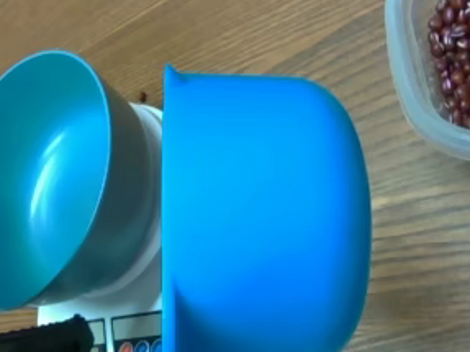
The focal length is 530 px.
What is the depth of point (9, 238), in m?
0.393
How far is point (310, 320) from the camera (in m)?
0.093
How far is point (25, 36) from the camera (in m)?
0.562
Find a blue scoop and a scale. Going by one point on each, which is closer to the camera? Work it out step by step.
Blue scoop: pixel (266, 189), depth ≈ 9.1 cm
Scale: pixel (120, 308), depth ≈ 36.2 cm
Compare the depths: 9.1 < 36.2
Closer: blue scoop
